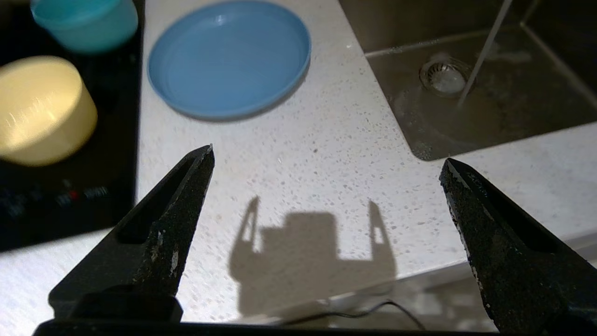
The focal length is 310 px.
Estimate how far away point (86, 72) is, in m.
0.396
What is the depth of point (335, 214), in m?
0.288
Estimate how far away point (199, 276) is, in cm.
27.0
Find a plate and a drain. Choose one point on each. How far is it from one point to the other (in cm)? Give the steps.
Plate: at (231, 55), depth ≈ 39.7 cm
Drain: at (444, 73), depth ≈ 67.8 cm
Gap in the image plane ≈ 42.0 cm
Depth gap = 67.8 − 39.7 = 28.1 cm
Straight-line distance = √(gap in the image plane² + depth gap²) = √(42.0² + 28.1²) = 50.5 cm
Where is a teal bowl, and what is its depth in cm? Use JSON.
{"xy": [90, 24], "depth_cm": 36.8}
